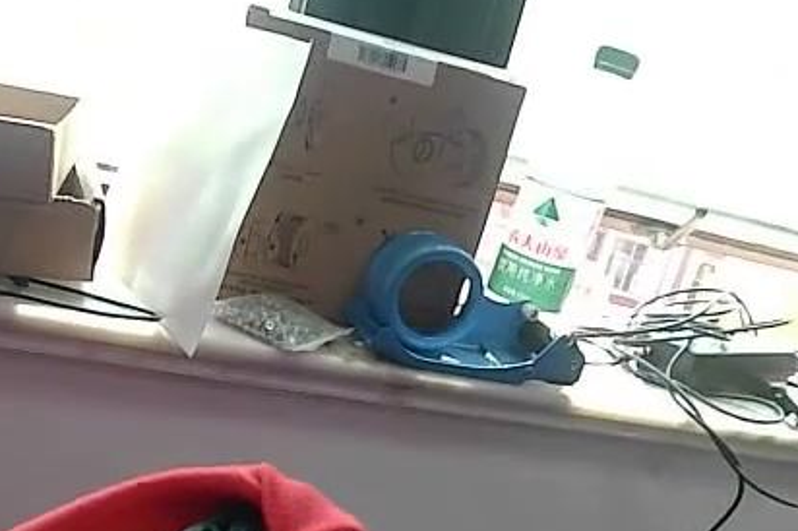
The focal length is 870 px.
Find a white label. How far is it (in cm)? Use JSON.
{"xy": [365, 55], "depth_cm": 56.7}
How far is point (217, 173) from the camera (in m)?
0.522
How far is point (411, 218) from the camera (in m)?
0.617
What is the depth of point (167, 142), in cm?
59.0
